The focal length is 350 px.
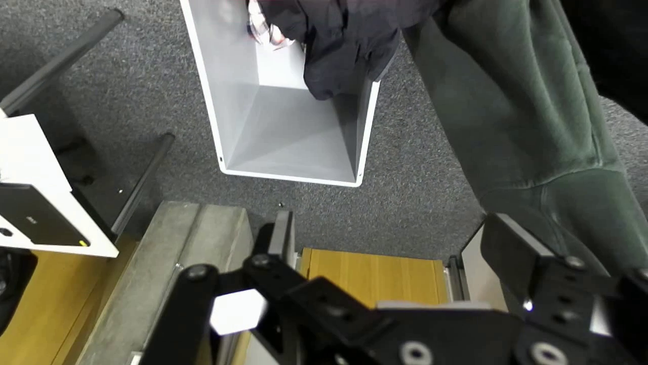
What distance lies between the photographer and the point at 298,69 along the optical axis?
3.942 ft

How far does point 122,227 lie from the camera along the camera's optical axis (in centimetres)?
153.6

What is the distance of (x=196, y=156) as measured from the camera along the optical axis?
6.664 ft

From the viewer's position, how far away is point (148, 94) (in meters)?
1.726

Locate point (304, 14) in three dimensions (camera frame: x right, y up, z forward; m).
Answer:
(-0.036, 0.407, 0.841)

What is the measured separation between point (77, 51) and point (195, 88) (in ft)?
1.699

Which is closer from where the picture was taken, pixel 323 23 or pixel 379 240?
pixel 323 23

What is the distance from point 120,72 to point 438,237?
2131mm

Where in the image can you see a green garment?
(516, 102)

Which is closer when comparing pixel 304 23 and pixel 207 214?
pixel 304 23

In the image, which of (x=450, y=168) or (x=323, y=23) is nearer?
(x=323, y=23)

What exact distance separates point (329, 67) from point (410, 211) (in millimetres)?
1588

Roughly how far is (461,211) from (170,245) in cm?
183.6

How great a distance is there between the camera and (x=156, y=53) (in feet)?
5.088

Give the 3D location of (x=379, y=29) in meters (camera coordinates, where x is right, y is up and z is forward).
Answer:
(0.110, 0.273, 0.620)

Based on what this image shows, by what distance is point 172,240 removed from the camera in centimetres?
219.7

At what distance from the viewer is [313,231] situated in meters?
2.503

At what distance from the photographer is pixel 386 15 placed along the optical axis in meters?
0.576
